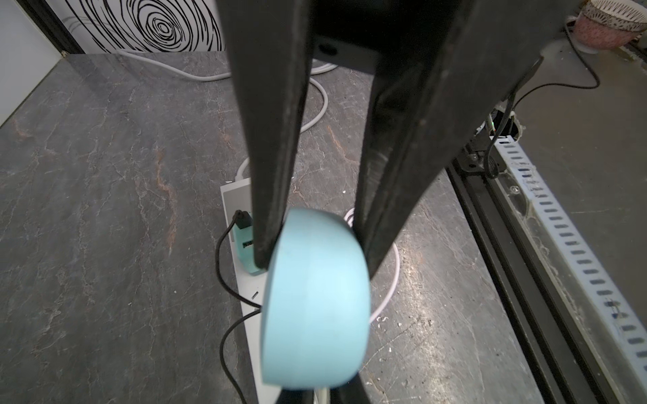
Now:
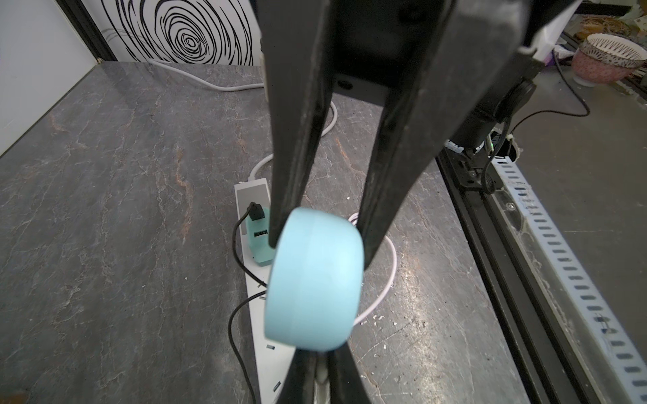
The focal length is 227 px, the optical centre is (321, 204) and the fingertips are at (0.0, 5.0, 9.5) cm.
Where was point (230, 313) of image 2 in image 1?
[225, 329]
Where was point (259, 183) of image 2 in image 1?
[247, 183]
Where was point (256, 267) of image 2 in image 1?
[249, 277]
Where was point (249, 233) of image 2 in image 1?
[237, 243]
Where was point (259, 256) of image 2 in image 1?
[250, 267]
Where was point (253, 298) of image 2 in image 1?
[248, 317]
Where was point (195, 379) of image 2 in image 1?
[192, 400]
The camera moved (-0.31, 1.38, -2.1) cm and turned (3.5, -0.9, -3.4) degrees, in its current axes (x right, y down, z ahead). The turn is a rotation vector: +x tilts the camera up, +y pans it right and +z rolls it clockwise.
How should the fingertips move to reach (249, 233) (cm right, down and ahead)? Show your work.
Same point in image 1: (237, 243)
Lens distortion: small
Without the rotation = (237, 243) rotated by (-3.5, 0.9, 3.4) degrees = (237, 252)
Parallax in y = 252 - 233 = 19 px
Pixels from centre = 252 - 204 = 48 px
Depth = (focal length * move down - pixels from centre * move ahead) / parallax = (227 * 1.38 - 48 * (-2.1)) / 19 = (313.26 - (-100.8)) / 19 = 414.06 / 19 = 21.8 cm
Right of the camera: about -6.9 cm
Down from the camera: about 2.6 cm
From the fingertips = (right, down, depth) - fingertips = (-6.9, 2.6, 21.8) - (0.0, 5.0, 9.5) = (-6.9, -2.4, 12.3) cm
Between the fingers? no
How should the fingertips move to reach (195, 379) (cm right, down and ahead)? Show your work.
Same point in image 1: (192, 400)
Lens distortion: small
Without the rotation = (192, 400) rotated by (-3.5, 0.9, 3.4) degrees = (177, 415)
Parallax in y = 415 - 379 = 36 px
Pixels from centre = 415 - 204 = 211 px
Depth = (focal length * move down - pixels from centre * move ahead) / parallax = (227 * 1.38 - 211 * (-2.1)) / 36 = (313.26 - (-443.1)) / 36 = 756.36 / 36 = 21.0 cm
Right of the camera: about -11.6 cm
Down from the camera: about 15.2 cm
From the fingertips = (right, down, depth) - fingertips = (-11.6, 15.2, 21.0) - (0.0, 5.0, 9.5) = (-11.6, 10.2, 11.5) cm
Between the fingers? no
